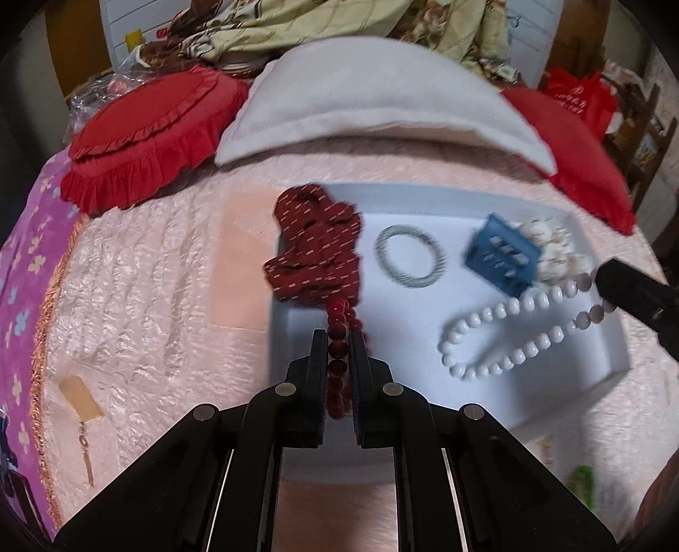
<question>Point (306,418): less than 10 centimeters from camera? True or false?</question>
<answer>True.</answer>
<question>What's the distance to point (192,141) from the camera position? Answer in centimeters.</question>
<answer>That's 22.5 centimeters.</answer>
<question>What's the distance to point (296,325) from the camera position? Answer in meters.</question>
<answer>It's 0.176 meters away.</answer>
